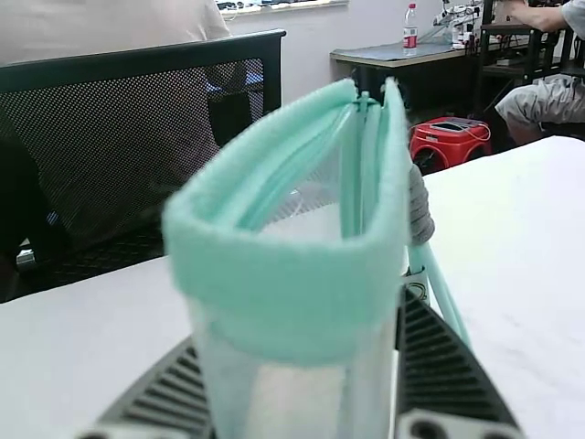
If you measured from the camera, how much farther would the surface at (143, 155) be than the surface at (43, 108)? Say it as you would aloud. ninety-nine millimetres
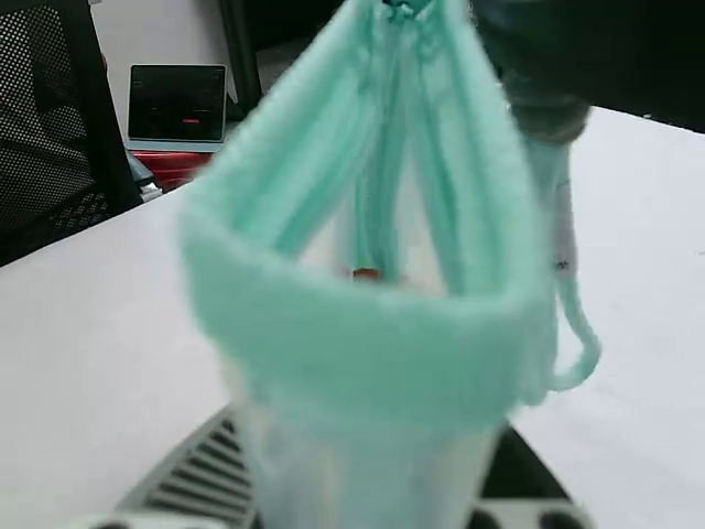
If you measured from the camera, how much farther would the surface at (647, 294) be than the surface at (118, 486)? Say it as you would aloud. ninety-eight millimetres
